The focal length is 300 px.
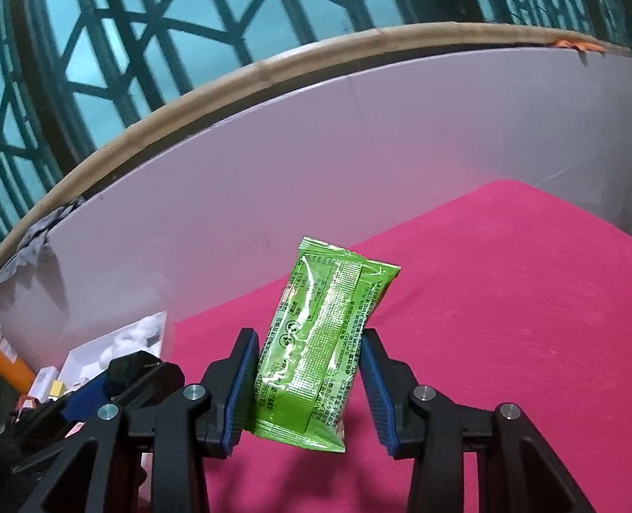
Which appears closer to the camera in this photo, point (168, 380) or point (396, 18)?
point (168, 380)

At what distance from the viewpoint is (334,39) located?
1.192ft

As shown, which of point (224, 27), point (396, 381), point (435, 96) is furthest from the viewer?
point (224, 27)

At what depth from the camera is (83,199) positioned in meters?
0.367

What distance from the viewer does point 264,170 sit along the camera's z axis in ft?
1.278

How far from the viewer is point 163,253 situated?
1.332 ft

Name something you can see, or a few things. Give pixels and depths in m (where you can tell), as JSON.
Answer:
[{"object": "orange pill bottle", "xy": [6, 362]}, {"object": "tabletop", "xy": [528, 311], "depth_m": 0.248}]

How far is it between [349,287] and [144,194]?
1.187ft

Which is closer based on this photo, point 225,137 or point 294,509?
point 294,509

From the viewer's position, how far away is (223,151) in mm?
365

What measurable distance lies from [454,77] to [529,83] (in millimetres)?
211

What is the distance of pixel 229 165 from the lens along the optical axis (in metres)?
0.375

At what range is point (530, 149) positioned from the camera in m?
0.466

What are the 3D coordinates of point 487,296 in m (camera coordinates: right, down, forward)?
(0.191, 0.044, 0.290)

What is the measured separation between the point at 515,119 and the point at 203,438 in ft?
2.081

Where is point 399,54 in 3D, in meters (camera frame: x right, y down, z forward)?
(0.140, -0.332, 0.392)

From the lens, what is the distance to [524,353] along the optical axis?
0.217 meters

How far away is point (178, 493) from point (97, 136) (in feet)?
2.355
